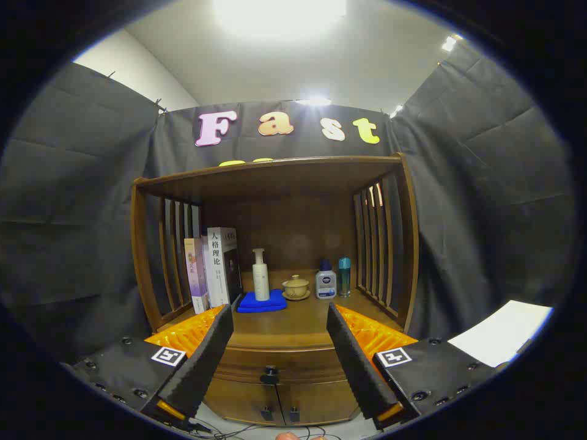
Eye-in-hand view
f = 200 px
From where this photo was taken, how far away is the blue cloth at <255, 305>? Somewhere near 476 millimetres.
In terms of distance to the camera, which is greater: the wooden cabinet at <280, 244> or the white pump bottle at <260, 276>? The wooden cabinet is the farther one.
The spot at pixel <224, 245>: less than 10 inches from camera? no
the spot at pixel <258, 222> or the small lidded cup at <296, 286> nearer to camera the small lidded cup at <296, 286>
